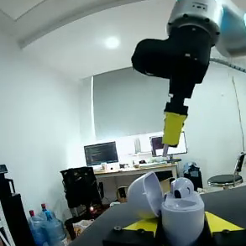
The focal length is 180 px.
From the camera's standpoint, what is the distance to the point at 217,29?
0.762 ft

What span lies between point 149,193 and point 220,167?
291.5 cm

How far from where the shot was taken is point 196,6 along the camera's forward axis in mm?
226

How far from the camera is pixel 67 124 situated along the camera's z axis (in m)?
3.000

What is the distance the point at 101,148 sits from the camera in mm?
2934

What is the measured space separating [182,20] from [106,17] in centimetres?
193.9

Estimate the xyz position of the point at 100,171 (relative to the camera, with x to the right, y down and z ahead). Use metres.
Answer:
(-0.362, 0.691, 2.581)

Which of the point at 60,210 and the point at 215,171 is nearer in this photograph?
the point at 60,210

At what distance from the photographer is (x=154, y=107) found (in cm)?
297.9

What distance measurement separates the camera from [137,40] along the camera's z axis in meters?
2.386

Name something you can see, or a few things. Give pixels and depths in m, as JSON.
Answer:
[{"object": "open case", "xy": [184, 223], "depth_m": 0.079}]

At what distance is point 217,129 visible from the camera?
2.599 metres

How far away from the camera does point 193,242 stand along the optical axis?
7.8 cm

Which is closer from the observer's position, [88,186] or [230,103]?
[88,186]

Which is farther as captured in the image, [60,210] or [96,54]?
[96,54]

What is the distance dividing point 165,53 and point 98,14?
76.89 inches

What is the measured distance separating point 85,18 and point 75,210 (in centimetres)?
262.5

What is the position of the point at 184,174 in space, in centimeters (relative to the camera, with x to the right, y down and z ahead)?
(89.8, 76.9, 240.6)
